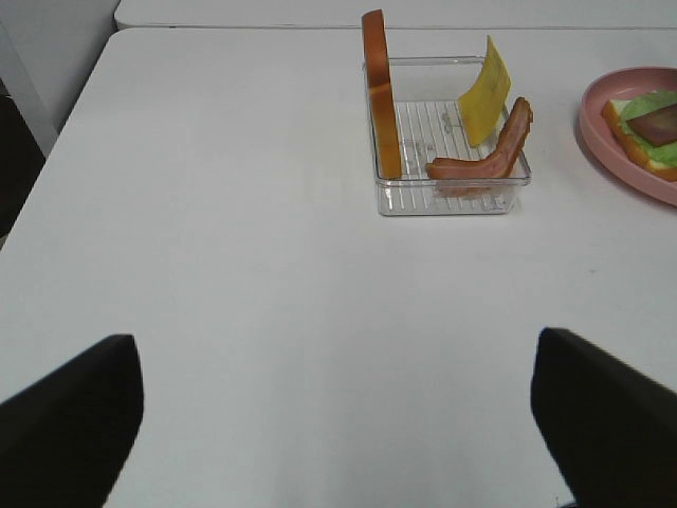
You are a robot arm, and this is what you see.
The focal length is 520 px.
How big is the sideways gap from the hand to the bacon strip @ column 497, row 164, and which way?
Estimate: 16cm right.
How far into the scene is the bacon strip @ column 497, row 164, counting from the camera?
Around 49cm.
